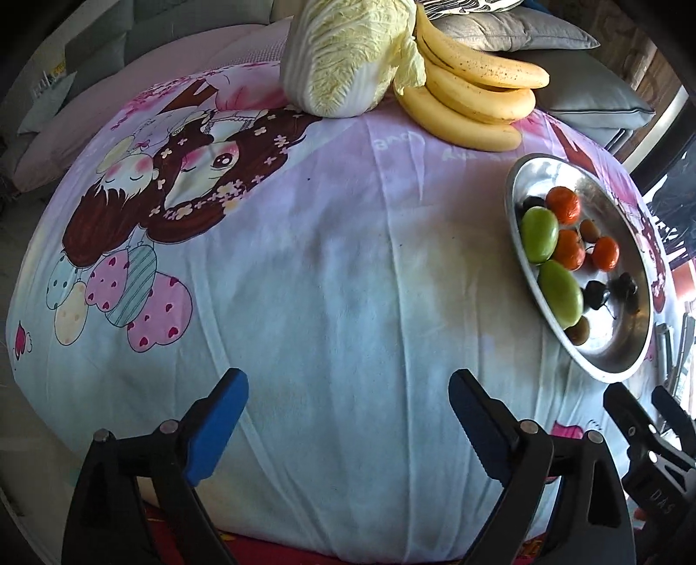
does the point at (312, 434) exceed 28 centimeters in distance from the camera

no

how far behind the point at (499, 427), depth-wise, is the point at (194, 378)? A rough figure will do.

8 centimeters

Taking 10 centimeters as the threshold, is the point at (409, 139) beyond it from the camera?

yes

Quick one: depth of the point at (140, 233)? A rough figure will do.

18 centimeters

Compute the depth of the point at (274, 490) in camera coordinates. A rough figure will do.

13 centimeters

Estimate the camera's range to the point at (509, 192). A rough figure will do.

17 centimeters

